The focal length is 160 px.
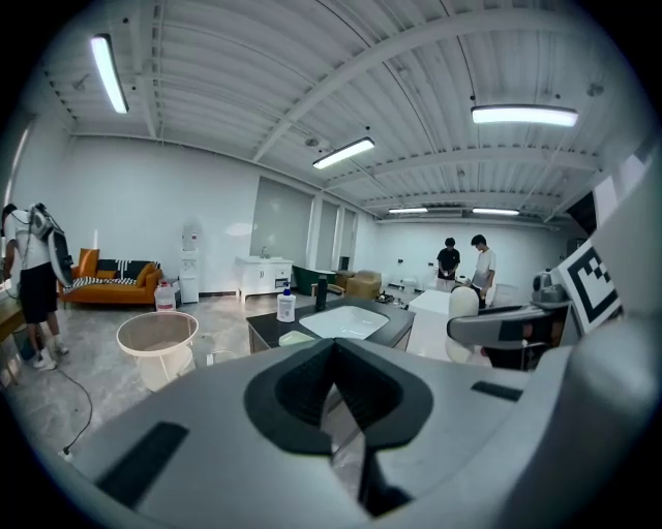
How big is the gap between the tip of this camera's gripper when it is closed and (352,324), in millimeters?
774

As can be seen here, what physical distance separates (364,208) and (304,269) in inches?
114.74

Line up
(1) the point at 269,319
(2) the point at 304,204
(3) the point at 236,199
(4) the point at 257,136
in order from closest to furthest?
(1) the point at 269,319, (4) the point at 257,136, (3) the point at 236,199, (2) the point at 304,204

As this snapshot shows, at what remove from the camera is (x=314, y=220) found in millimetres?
3869

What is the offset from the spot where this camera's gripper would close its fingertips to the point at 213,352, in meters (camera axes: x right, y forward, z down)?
(-1.105, 1.018, 0.786)

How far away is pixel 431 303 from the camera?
1.757 metres

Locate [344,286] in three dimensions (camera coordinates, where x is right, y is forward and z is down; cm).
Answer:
(33.4, 380.8, 58.5)

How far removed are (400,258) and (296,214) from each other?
367.9 cm

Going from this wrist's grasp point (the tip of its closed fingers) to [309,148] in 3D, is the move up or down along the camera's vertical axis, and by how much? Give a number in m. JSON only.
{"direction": "up", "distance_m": 2.048}

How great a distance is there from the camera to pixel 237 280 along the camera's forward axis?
2646mm

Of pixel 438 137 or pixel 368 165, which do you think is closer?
pixel 438 137

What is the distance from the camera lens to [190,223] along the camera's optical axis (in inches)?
79.63

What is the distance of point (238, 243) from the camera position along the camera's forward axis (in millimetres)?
2661

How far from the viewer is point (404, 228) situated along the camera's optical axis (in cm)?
495.9

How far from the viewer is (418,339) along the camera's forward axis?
1.544m

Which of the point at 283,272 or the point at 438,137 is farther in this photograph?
the point at 283,272

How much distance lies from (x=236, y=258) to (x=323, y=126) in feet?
8.648

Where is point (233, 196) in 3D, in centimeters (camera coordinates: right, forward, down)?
(-180.9, 247.4, -122.6)

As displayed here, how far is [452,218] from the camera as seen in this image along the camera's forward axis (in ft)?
12.318

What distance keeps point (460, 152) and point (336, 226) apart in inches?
136.56

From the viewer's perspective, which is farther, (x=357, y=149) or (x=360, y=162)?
(x=360, y=162)

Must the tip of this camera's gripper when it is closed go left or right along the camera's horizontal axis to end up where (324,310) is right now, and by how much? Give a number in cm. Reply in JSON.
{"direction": "left", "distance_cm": 4.5}

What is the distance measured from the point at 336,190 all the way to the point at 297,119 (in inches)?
98.40

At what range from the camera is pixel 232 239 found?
8.430 ft

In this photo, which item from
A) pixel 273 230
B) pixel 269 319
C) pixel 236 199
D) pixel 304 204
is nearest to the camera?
pixel 269 319

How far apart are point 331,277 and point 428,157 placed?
3120 millimetres

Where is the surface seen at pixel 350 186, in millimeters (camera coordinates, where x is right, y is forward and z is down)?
(479, 3749, -1972)
